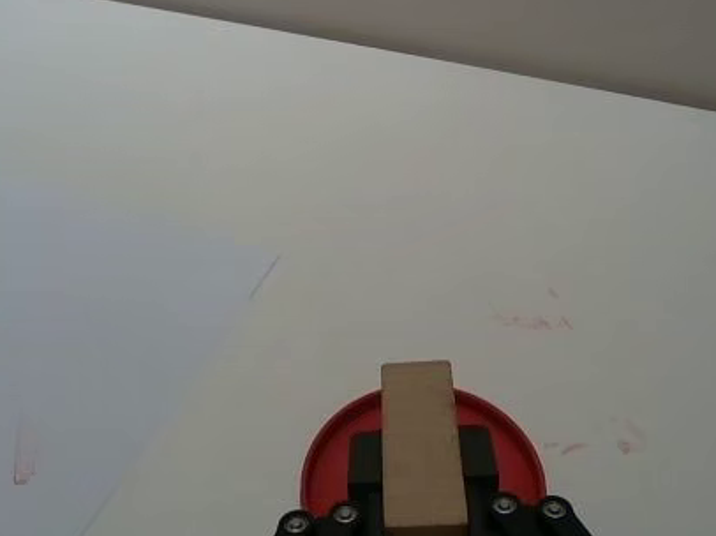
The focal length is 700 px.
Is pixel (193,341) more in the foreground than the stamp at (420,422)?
No

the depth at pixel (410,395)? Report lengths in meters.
That's 0.163 meters.

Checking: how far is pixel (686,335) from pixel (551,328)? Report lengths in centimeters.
It's about 4.9 centimeters.

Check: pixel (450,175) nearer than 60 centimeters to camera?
Yes

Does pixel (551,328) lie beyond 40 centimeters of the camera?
No

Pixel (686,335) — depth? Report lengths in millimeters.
Depth: 241 millimeters.

